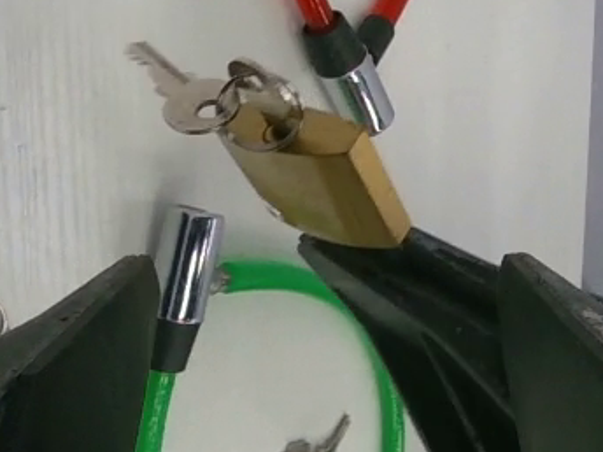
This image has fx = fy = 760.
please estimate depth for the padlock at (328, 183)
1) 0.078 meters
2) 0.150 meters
2
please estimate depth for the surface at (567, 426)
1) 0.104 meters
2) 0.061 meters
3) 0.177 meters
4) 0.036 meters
1
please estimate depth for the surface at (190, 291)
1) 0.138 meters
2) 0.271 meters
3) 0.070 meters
2
